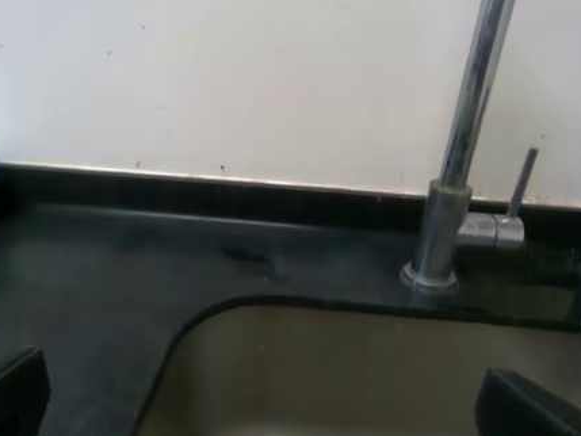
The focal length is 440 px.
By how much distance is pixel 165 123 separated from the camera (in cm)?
49.4

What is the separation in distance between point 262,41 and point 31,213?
1.111ft

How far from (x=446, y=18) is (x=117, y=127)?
0.365 m

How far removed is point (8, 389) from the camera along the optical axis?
8.0 cm

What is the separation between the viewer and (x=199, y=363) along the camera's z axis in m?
0.339

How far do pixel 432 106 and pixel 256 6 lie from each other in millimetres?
208

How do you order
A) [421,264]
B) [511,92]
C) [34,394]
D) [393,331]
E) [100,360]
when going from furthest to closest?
[511,92]
[421,264]
[393,331]
[100,360]
[34,394]

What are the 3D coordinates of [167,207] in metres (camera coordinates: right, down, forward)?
(-0.147, -0.012, 0.521)

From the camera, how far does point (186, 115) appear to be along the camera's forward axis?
0.489 metres

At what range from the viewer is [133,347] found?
0.331m

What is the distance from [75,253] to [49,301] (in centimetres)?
7.9

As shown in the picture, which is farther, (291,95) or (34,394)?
(291,95)

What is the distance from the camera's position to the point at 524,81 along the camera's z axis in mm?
469

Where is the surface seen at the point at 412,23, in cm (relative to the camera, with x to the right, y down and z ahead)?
(11.8, -19.0, 44.3)

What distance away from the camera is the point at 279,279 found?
427 mm

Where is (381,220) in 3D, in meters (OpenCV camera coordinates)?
(0.103, 0.002, 0.516)

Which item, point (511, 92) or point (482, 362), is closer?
point (482, 362)

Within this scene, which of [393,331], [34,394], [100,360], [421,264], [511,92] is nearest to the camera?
[34,394]

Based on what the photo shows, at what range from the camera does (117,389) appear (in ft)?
0.963

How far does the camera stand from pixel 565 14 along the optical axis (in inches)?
17.39

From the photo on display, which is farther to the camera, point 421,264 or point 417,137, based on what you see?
point 417,137

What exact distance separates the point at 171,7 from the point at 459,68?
29.7cm

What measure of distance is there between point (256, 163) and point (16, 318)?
28.6 centimetres
